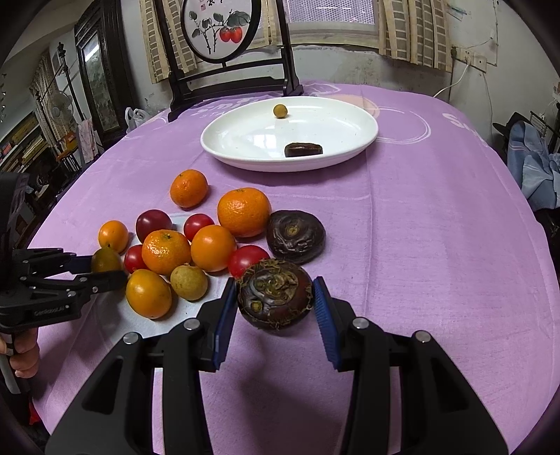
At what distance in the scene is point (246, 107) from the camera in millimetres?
352

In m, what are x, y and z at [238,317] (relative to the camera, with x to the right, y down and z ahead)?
(-0.027, 0.062, 0.140)

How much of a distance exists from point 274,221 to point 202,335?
0.357 ft

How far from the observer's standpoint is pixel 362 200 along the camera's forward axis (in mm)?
198

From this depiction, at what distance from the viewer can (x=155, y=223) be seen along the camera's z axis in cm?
17.7

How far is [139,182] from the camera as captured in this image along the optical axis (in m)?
0.284

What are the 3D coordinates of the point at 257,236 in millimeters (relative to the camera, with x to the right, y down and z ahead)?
(-17, 7, 185)

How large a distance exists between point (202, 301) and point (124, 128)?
5.399 ft

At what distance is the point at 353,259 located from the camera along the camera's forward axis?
15.7cm

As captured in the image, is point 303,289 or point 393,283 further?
point 393,283

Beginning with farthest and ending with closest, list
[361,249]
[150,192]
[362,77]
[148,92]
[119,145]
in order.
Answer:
[148,92] > [362,77] > [119,145] > [150,192] > [361,249]

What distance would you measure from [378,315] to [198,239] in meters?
0.140

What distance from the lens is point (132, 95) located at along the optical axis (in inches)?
42.57

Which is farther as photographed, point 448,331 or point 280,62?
point 280,62

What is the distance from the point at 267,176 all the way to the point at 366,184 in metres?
0.111

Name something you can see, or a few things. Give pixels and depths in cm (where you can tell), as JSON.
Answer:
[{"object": "white oval plate", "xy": [350, 123], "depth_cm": 30.0}, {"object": "small green fruit", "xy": [280, 111], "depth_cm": 33.6}, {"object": "dark wooden screen stand", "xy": [224, 84], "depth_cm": 46.5}, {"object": "dark date", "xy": [303, 149], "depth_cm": 21.9}, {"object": "dark brown water chestnut", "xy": [275, 299]}]

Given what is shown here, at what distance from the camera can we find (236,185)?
240 mm

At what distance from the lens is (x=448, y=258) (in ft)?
0.447
